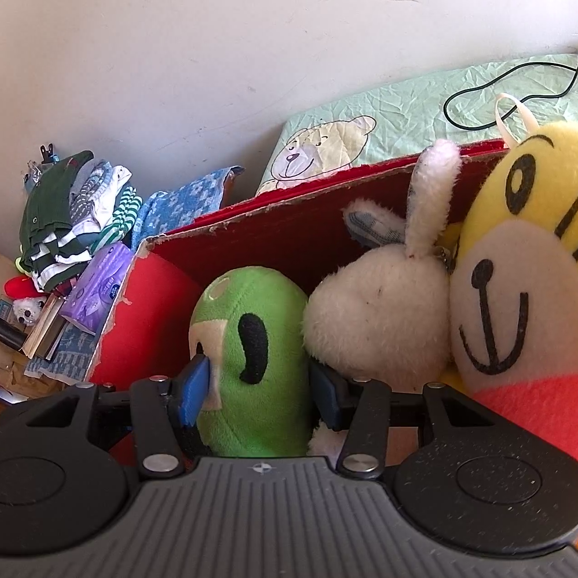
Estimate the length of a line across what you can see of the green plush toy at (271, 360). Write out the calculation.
True size ≈ 3.8 cm
Opposite edges: (210, 364), (306, 359)
Size in the image = sqrt((306 - 210)^2 + (364 - 359)^2) = 96 px
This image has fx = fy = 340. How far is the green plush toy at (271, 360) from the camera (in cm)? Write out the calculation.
Depth = focal length * true size / size in the image = 340 * 3.8 / 96 = 13.5 cm
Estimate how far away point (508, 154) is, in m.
0.094
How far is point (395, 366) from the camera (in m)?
0.118
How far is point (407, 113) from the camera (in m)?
0.370
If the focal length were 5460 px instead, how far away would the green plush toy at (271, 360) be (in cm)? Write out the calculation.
Depth = focal length * true size / size in the image = 5460 * 3.8 / 96 = 216.1 cm
